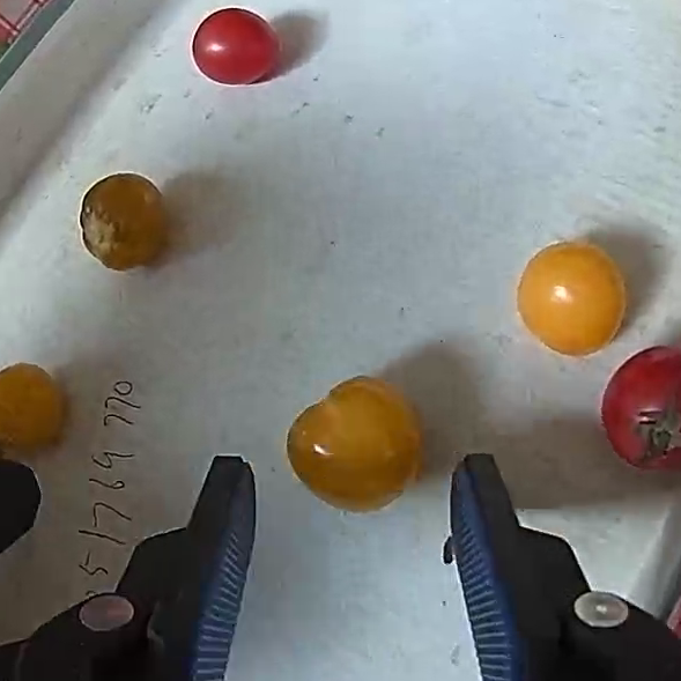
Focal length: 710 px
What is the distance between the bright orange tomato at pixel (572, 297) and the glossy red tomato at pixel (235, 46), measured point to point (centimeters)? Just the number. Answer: 11.2
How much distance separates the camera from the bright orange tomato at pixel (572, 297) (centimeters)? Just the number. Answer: 12.8
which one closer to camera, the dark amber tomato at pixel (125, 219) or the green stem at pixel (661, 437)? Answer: green stem
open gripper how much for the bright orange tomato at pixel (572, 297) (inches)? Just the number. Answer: 0.9
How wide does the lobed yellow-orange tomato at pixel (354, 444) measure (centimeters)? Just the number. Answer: 2.4
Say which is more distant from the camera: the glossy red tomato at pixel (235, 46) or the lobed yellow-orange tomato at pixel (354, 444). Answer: glossy red tomato
